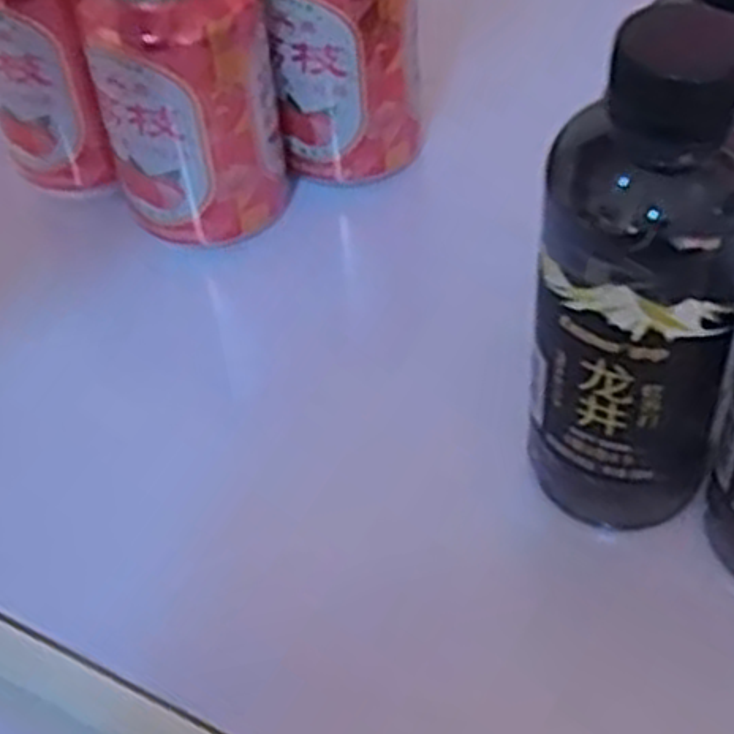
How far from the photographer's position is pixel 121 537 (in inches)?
22.24

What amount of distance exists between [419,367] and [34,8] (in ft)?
0.79

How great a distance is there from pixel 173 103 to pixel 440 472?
0.26 m

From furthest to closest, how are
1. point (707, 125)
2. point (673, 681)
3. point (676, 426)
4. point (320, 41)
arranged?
1. point (673, 681)
2. point (320, 41)
3. point (676, 426)
4. point (707, 125)

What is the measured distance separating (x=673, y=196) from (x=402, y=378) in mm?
289

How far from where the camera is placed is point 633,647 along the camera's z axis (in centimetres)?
59.9

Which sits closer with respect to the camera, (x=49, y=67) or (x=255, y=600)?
(x=49, y=67)

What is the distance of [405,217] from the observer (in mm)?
519

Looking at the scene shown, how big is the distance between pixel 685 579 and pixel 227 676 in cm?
24.5

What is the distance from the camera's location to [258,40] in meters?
0.41

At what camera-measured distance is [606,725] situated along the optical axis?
0.60m

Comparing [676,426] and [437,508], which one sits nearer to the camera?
[676,426]

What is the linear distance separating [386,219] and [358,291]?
3.8cm

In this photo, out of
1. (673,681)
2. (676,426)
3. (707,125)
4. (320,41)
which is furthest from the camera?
(673,681)

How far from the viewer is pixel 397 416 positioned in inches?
22.82

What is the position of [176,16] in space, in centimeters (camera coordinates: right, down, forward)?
(-6.5, -12.0, 39.2)

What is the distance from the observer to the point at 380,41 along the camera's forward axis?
428 millimetres

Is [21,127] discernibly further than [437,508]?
No

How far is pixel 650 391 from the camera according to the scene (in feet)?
1.02

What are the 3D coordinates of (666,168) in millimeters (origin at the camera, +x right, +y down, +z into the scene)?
(74, -49, 278)

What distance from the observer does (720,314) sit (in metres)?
0.29

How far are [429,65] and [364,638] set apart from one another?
0.998 ft

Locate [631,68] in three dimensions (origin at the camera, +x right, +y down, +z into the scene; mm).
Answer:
(62, -70, 263)
